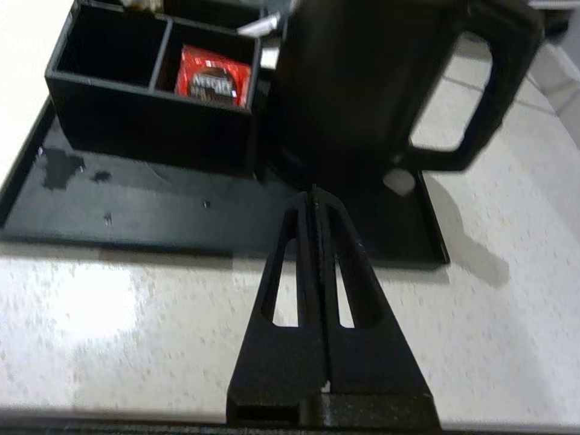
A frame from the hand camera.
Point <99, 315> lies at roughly 9.9 in from the camera.
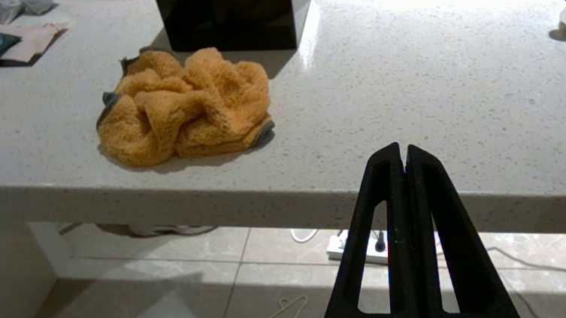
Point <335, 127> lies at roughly 15.7 in from the camera.
